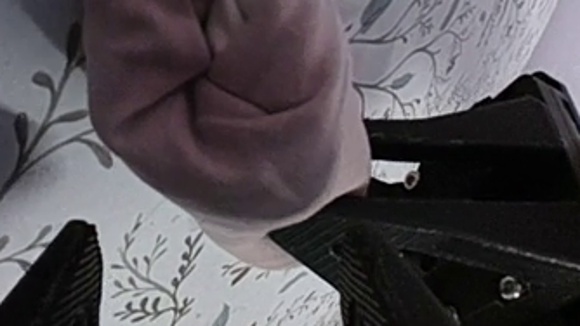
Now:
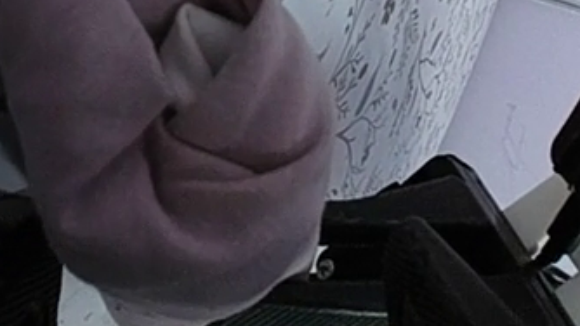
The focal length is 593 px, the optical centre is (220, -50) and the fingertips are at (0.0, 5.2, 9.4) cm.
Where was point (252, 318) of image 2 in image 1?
[308, 228]
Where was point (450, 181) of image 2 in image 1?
[527, 102]
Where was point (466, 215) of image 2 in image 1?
[537, 139]
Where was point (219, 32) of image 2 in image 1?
out of view
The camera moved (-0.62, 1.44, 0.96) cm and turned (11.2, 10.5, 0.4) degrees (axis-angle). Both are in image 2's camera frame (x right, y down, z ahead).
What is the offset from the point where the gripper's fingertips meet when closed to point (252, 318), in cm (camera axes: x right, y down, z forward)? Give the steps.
Same point in image 1: (308, 228)
Lens distortion: too large to triangulate
Depth by eye ~ 10.3 cm
Right of the camera ~ 0.6 cm
Down from the camera ~ 7.4 cm
From the fingertips = (right, down, depth) - fingertips = (0.6, 7.4, 10.3) - (0.0, 5.2, 9.4) = (0.6, 2.2, 0.9) cm
Would closing now pinch that exact spot? no
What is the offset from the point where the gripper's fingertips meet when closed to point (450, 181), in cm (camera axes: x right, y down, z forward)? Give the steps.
Same point in image 1: (527, 102)
Lens distortion: too large to triangulate
Depth by eye ~ 14.9 cm
Right of the camera ~ 6.4 cm
Down from the camera ~ 6.5 cm
From the fingertips = (right, down, depth) - fingertips = (6.4, 6.5, 14.9) - (0.0, 5.2, 9.4) = (6.4, 1.3, 5.5) cm
Would closing now pinch that exact spot? no
